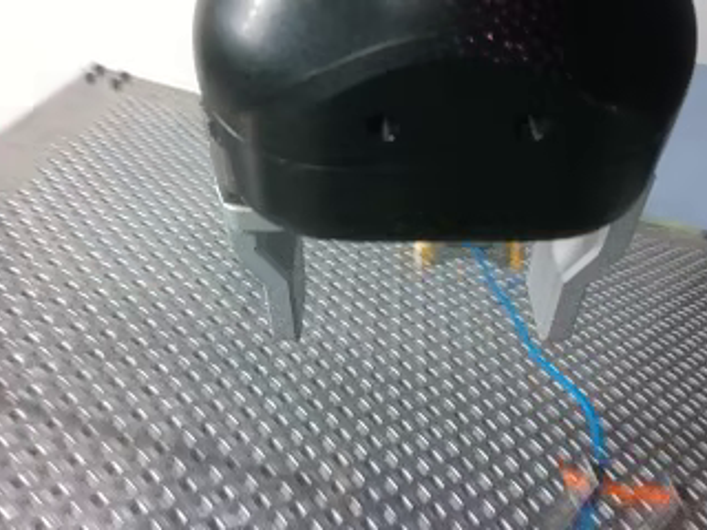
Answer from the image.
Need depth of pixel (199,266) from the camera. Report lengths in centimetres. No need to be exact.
53 cm.
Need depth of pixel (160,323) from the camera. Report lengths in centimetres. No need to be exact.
46 cm.
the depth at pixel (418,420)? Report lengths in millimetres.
450 mm.
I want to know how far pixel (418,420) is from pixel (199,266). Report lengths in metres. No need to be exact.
0.21 m.
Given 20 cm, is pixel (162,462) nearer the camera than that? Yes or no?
No.
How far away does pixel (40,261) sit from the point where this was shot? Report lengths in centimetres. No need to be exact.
49 cm.
